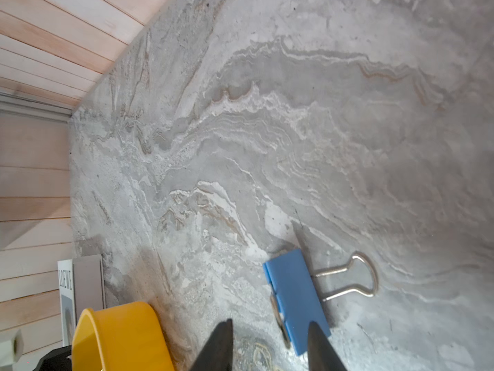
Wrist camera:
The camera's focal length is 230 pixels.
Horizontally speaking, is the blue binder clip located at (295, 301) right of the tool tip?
yes

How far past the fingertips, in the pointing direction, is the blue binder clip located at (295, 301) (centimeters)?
3.3 cm

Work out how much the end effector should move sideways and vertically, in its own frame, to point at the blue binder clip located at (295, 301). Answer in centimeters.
right: 1.4 cm; down: 2.0 cm

